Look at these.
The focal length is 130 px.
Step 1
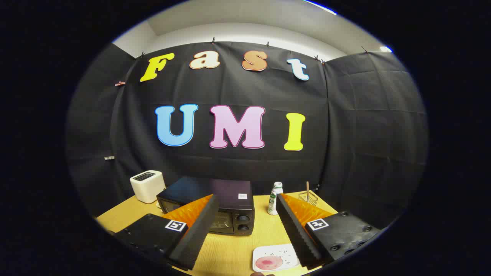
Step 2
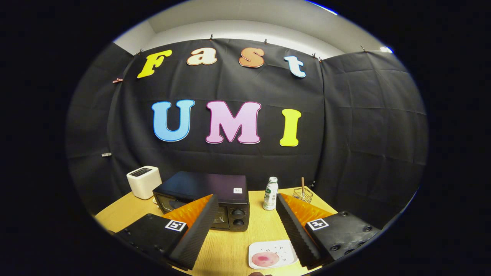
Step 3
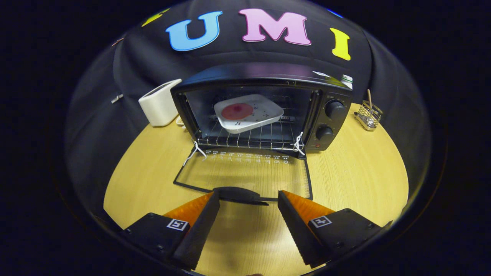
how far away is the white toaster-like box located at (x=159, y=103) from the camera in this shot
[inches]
I'd estimate 13.6 inches.
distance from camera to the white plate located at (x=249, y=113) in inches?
Looks like 11.1 inches.
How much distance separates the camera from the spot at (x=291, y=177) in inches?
Estimated at 9.2 inches.
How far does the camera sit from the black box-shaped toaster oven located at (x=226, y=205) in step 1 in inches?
I'd estimate 12.9 inches.
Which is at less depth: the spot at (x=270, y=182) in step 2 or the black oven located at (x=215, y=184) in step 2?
The nearer one is the black oven located at (x=215, y=184) in step 2.
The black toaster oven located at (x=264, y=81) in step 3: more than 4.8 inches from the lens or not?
Yes.
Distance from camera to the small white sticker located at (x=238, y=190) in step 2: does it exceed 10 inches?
Yes.
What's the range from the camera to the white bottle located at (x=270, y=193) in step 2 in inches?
Close to 19.9 inches.
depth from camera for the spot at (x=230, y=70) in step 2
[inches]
I'd estimate 30.3 inches.
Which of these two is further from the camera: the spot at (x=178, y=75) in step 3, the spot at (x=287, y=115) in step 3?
The spot at (x=178, y=75) in step 3 is deeper.
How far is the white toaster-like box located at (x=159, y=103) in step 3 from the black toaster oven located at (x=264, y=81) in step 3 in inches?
They're about 15.7 inches apart.
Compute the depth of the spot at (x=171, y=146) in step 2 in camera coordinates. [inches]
Roughly 29.7 inches from the viewpoint.
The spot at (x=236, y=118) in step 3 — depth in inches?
Around 10.6 inches.
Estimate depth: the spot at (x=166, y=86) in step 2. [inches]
The camera is 27.8 inches from the spot at (x=166, y=86) in step 2.
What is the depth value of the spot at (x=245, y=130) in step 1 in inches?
Roughly 32.4 inches from the viewpoint.
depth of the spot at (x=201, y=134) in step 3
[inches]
Looks like 10.9 inches.
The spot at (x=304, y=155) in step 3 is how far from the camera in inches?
That's 9.2 inches.
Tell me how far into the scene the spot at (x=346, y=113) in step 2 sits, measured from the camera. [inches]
Its depth is about 28.5 inches.
